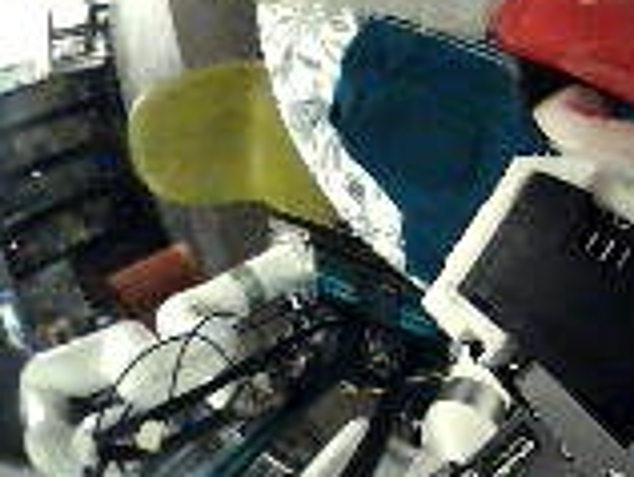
Looking at the spot at pixel (x=186, y=126) and the spot at pixel (x=495, y=170), the camera sits closer to the spot at pixel (x=495, y=170).
From the lens, the spot at pixel (x=274, y=138) is about 41 inches away.
The spot at pixel (x=186, y=90) lies at roughly 33 inches from the camera.
